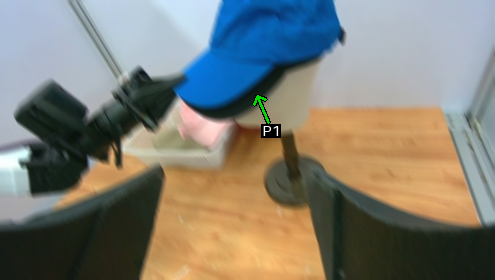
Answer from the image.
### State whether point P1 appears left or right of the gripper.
Right.

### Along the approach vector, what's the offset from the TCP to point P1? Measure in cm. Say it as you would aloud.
Nineteen centimetres.

